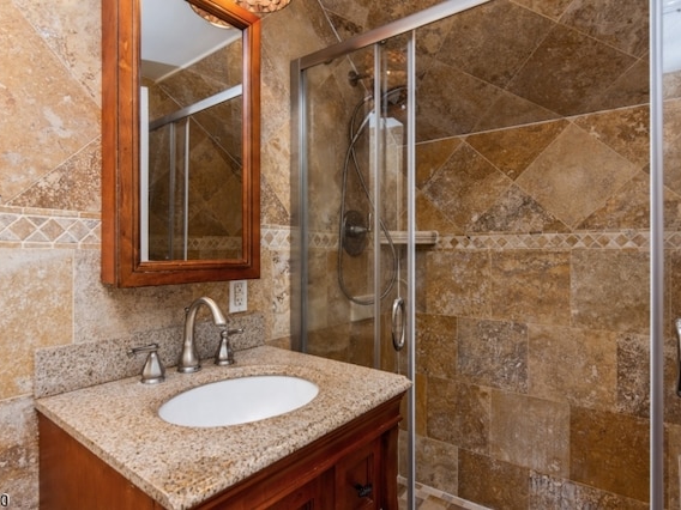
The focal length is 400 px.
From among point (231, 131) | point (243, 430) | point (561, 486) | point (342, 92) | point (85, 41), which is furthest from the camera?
point (561, 486)

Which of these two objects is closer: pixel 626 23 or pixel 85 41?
pixel 85 41

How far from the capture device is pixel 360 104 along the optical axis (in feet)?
4.96

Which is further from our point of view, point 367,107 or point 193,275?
point 367,107

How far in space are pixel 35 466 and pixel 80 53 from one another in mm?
1030

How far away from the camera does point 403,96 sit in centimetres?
145

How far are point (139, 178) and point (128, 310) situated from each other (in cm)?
37

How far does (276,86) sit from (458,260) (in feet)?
4.26

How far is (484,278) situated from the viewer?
83.4 inches

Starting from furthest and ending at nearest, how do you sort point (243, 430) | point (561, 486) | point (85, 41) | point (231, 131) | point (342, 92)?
point (561, 486) → point (342, 92) → point (231, 131) → point (85, 41) → point (243, 430)

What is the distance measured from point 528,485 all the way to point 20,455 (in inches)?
81.4

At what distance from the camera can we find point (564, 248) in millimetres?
1911

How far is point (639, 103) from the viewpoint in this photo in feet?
5.63

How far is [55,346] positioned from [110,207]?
0.37 m

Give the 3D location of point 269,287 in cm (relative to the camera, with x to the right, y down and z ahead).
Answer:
(-28, 13, 155)

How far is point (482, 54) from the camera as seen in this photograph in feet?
5.68

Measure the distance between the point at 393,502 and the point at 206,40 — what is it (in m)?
1.47

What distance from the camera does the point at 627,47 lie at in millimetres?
1541

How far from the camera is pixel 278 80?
1604mm

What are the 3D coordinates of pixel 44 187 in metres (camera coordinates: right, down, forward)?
(-0.72, -0.16, 0.94)

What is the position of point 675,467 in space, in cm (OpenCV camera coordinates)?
(93, 59, 113)

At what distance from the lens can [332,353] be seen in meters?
1.58

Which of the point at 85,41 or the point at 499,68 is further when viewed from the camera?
the point at 499,68
